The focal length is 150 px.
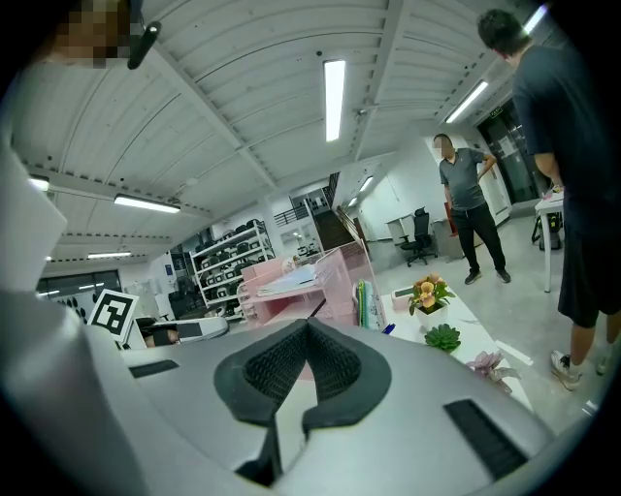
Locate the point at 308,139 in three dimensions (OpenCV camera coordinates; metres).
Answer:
(-0.031, -1.838, 2.226)

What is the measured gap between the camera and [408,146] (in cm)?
256.2

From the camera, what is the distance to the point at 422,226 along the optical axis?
261.4cm

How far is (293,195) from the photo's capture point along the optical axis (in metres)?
4.642

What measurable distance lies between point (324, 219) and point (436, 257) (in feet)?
11.784

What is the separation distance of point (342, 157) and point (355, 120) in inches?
43.73

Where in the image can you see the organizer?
[326,281]

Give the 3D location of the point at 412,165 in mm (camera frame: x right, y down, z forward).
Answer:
(2369, -1848, 2709)

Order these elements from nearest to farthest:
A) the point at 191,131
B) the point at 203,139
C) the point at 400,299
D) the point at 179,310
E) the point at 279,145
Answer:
the point at 400,299 < the point at 191,131 < the point at 203,139 < the point at 279,145 < the point at 179,310

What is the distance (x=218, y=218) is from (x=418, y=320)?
417.1 cm

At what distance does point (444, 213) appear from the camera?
7.666ft

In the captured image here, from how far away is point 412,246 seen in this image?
8.766 feet

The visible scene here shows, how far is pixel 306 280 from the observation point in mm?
330

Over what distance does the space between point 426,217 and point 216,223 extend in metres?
5.010

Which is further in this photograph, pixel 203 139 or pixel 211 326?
pixel 203 139

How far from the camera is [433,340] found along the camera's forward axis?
0.641 ft

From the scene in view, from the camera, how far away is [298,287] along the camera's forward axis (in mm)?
312

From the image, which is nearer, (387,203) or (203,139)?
(203,139)
